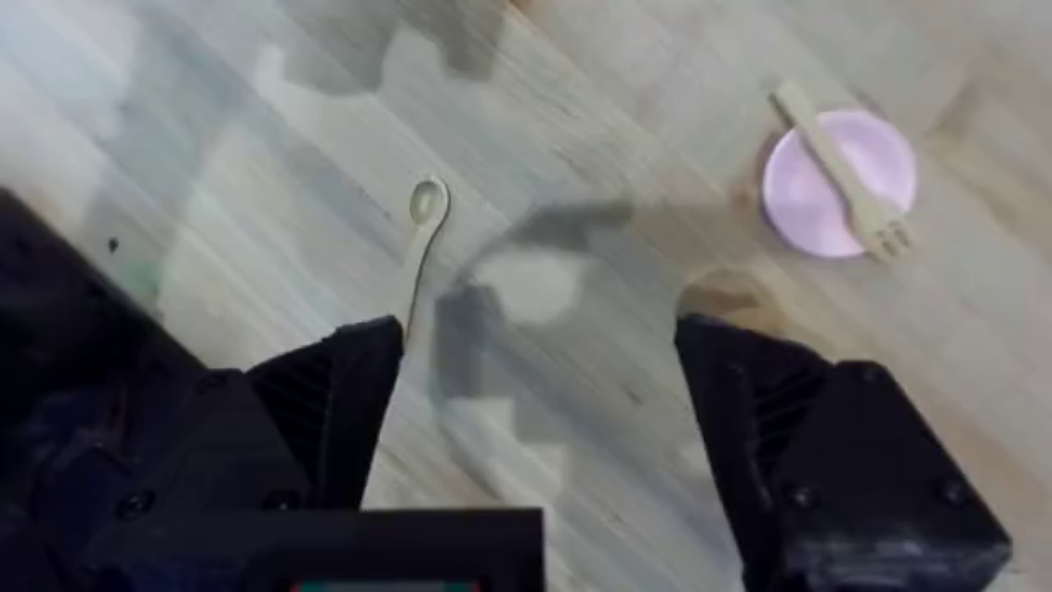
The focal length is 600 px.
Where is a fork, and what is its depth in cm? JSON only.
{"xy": [875, 214], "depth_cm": 32.2}
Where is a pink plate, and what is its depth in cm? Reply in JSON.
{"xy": [801, 199], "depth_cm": 33.5}
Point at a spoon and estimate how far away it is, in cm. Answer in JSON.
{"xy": [429, 203], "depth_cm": 35.5}
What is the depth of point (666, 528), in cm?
36.5
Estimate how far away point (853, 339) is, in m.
0.345
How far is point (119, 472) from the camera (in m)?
0.377
